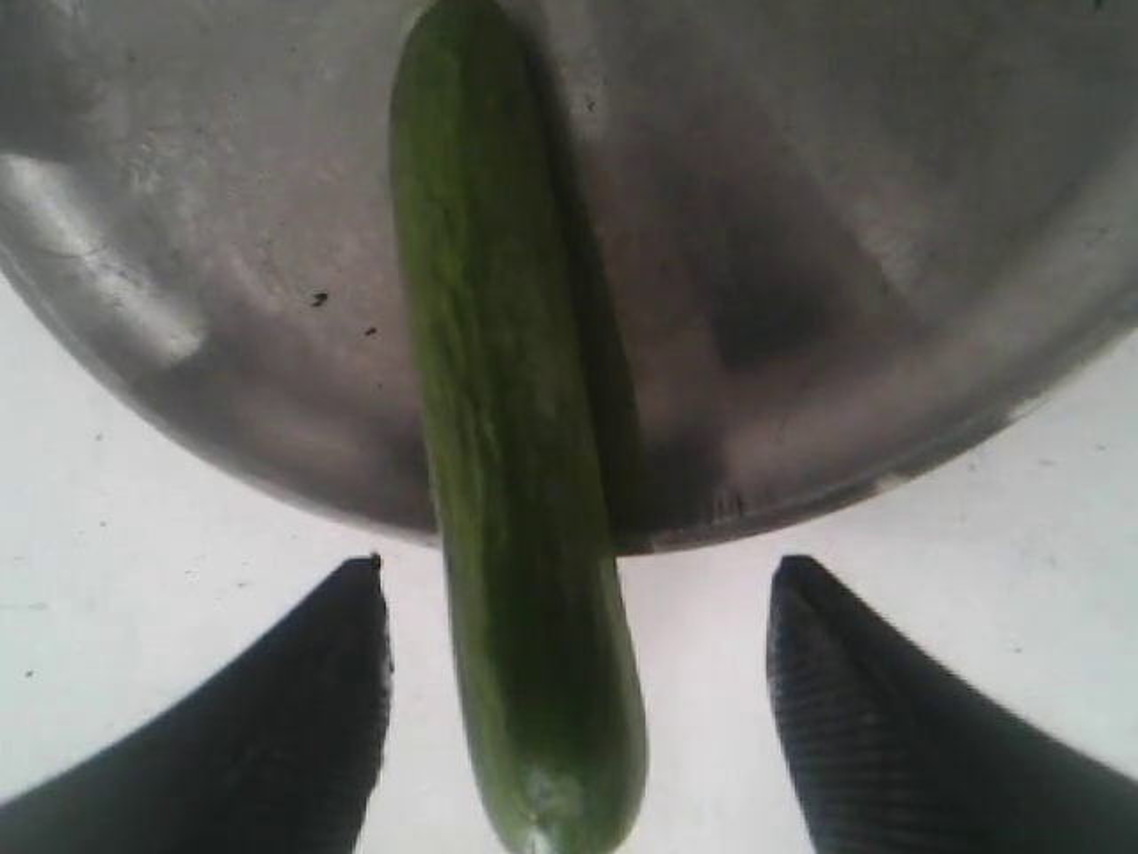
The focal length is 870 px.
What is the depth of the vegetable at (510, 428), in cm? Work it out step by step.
Actual size ≈ 3.1 cm
Edges: (426, 443), (591, 415)
Size in pixels = √((591 − 426)² + (443 − 415)²) = 167 px
Depth = focal length × actual size ÷ size in pixels = 870 × 3.1 ÷ 167 = 16.1 cm
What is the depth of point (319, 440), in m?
0.189
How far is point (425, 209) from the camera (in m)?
0.159
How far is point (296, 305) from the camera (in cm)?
19.1
